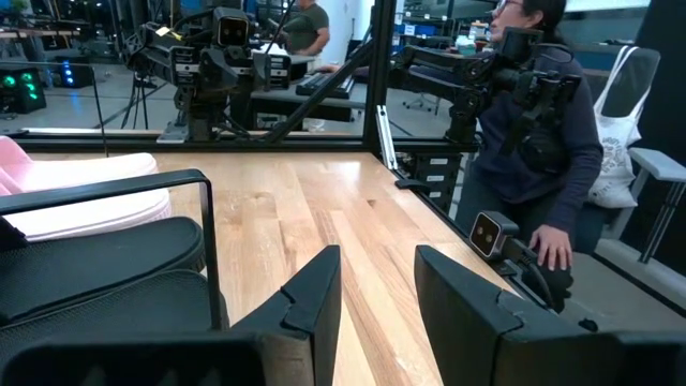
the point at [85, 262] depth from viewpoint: 0.249 m
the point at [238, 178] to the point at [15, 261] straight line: 0.356 m
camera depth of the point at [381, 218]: 0.494 m
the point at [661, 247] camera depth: 1.318 m
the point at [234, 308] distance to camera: 0.311 m
